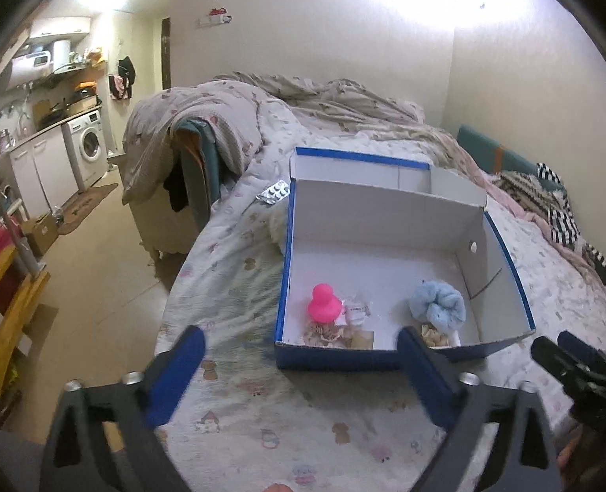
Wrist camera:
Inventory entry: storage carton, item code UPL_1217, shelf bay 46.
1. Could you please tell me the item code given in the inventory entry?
The item code is UPL_1217.
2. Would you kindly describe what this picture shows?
It shows an open white and blue box holding a few small items on a bed, with robot grippers in the foreground and a kitchen area with a washing machine in the background.
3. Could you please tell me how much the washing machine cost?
I'm afraid the photo can't tell me what the washing machine cost.
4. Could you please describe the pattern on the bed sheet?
The sheet is pale with small, scattered cartoon-like prints.
5. Say the depth of the pink rubber duck @ 323,303. (Unit: mm) No need to be exact. Leave out the unit.
307
6. Range to the point at 453,106 in mm? No need to be exact. Leave out the unit.
1381
7. From the blue-edged white cardboard box @ 382,225, how far is the point @ 323,334 in mm? No need to be exact. Leave out the unit.
200
